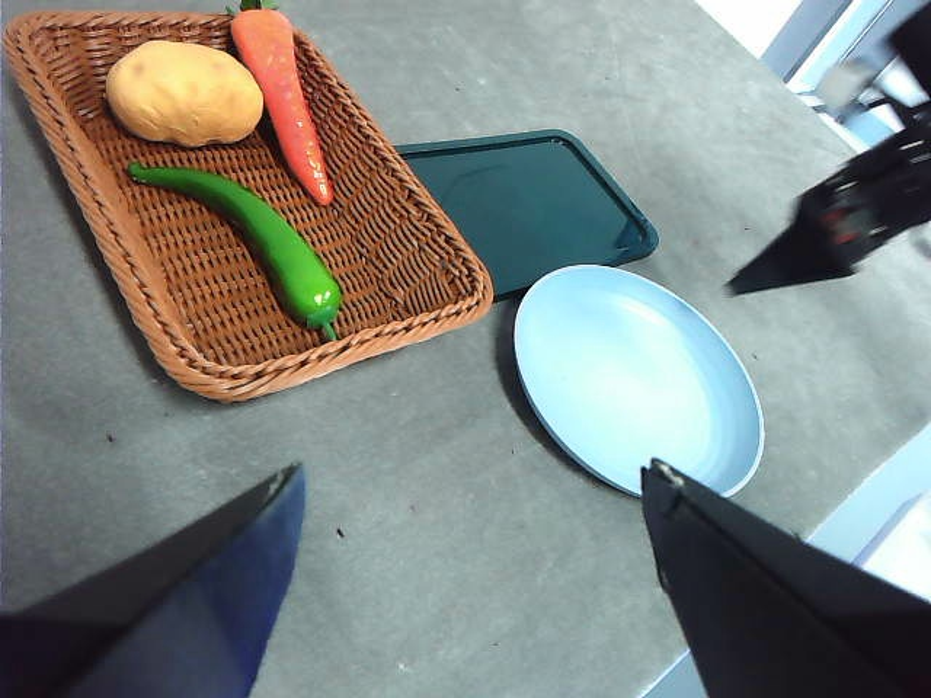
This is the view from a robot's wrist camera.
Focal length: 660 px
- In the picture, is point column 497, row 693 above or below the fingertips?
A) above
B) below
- B
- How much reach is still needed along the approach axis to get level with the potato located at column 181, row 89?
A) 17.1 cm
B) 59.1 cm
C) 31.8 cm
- C
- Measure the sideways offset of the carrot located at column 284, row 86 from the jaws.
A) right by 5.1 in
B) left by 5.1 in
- B
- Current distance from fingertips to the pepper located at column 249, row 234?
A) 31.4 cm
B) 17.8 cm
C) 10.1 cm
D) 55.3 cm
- A
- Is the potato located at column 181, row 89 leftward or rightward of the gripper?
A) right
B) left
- B
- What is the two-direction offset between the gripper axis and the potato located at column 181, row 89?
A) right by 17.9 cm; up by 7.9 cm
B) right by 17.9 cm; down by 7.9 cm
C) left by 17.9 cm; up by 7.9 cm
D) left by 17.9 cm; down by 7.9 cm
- C
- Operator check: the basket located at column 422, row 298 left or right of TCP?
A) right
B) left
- B
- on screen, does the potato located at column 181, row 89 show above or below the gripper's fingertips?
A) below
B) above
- B
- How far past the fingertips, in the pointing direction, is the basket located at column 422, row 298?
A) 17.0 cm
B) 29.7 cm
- B
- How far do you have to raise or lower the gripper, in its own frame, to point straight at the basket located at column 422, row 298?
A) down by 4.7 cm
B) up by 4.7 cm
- A
